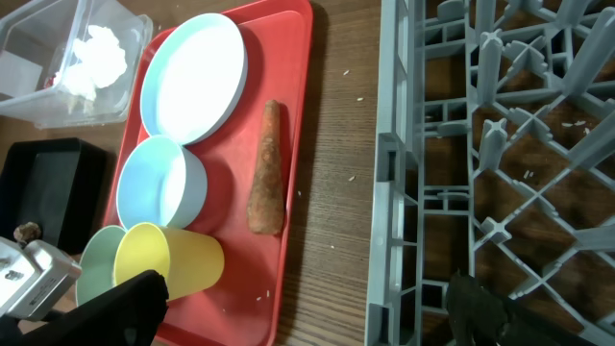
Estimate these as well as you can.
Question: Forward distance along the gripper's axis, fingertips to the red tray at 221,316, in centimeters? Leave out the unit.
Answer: 16.0

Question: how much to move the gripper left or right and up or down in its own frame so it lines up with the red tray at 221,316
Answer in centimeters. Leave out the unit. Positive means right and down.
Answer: (-8.8, 20.1)

